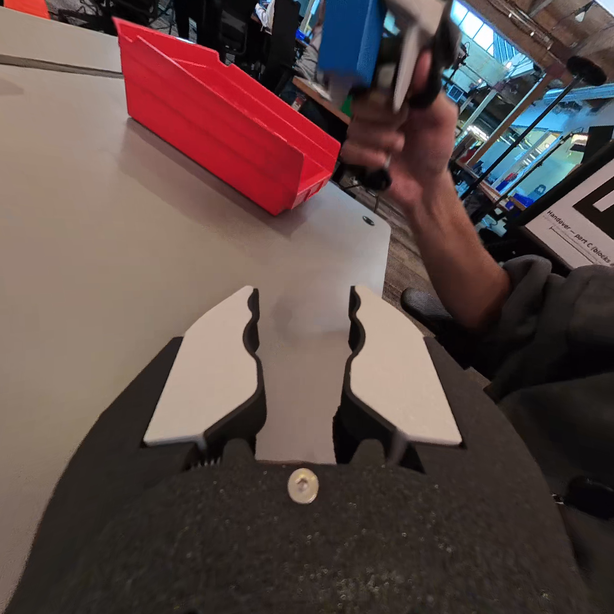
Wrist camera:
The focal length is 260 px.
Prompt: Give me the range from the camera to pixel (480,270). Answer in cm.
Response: About 33.4 centimetres.

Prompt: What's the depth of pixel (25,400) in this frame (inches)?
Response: About 5.6 inches from the camera.

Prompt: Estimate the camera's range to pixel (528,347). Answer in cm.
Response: It's roughly 32.3 centimetres from the lens.

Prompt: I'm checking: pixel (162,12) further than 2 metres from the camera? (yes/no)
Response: Yes

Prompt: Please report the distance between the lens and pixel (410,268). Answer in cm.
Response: Roughly 240.4 centimetres from the viewpoint.

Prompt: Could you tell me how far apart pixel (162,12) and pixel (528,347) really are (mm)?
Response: 5139 millimetres

